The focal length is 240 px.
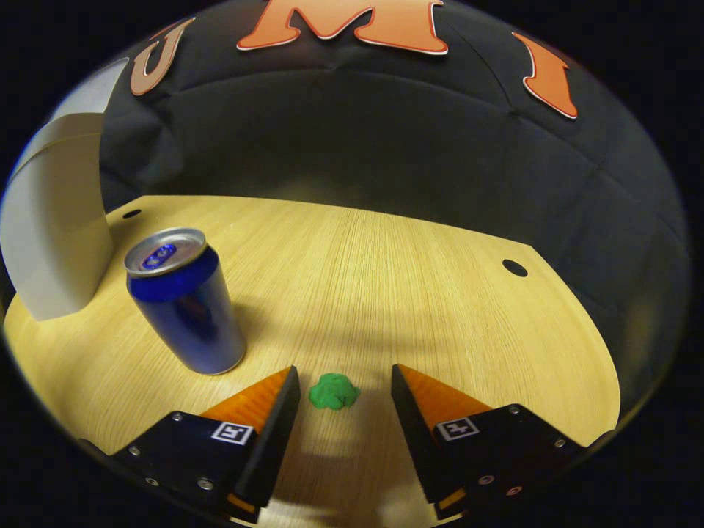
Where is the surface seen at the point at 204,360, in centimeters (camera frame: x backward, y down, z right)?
(-11.7, 7.1, -9.5)

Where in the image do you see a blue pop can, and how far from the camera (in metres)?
[186, 301], 0.092 metres

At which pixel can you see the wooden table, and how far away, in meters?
[394,279], 0.275 meters

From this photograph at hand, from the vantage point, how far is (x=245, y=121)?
0.32 metres

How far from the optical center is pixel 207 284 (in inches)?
4.04

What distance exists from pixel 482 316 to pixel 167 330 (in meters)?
0.29

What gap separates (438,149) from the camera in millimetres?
346

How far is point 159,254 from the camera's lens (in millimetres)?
91

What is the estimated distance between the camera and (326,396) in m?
0.12

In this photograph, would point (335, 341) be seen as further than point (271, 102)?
No

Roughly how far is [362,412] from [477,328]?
158mm

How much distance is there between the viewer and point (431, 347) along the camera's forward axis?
19.2cm

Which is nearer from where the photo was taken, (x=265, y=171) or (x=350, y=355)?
(x=350, y=355)

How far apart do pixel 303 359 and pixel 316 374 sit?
0.68 inches

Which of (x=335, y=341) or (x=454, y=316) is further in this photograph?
(x=454, y=316)

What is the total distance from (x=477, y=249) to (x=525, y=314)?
174 mm

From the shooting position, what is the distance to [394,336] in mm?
199

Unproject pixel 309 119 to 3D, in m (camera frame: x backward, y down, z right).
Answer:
(-0.324, -0.281, -0.066)

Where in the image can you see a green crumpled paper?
[333, 391]

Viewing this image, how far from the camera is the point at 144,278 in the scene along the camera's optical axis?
7.8 cm
